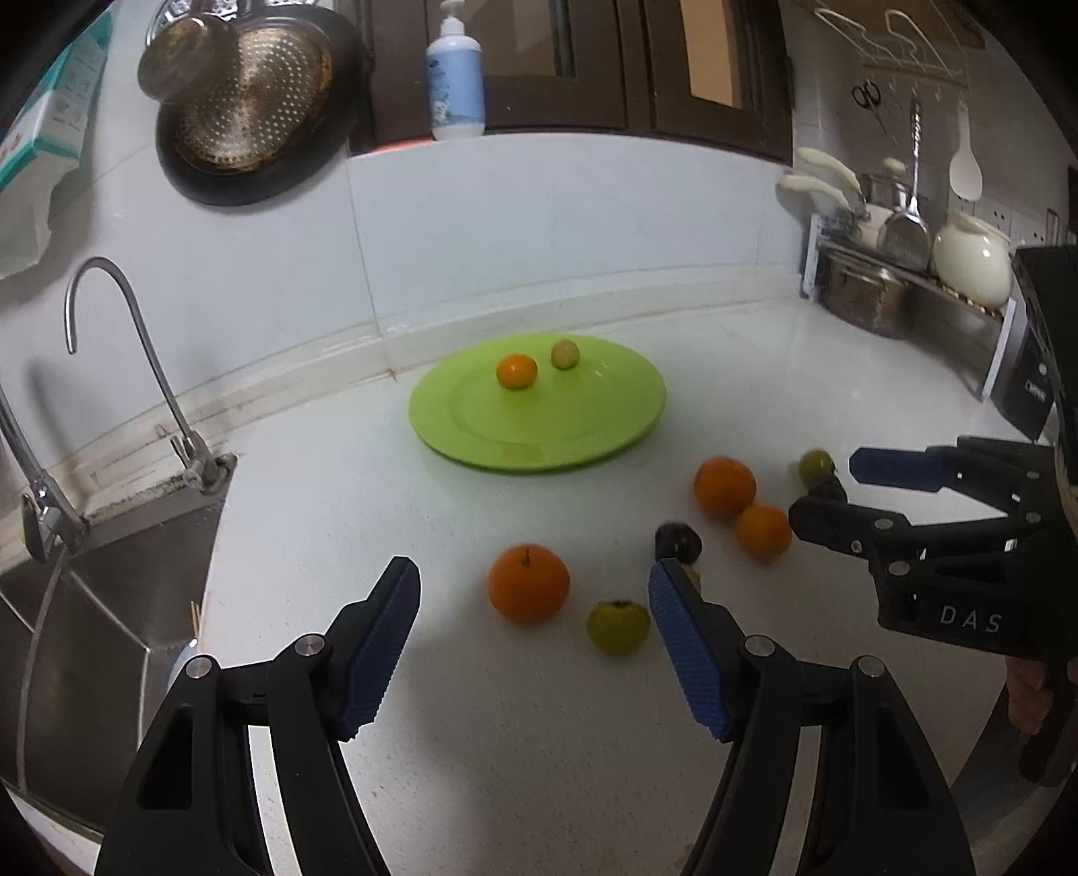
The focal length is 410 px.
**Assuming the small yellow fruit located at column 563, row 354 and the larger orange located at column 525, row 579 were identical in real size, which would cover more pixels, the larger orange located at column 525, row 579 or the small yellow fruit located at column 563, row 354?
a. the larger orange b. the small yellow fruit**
a

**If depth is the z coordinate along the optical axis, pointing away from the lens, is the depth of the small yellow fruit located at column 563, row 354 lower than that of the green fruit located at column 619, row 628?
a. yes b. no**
b

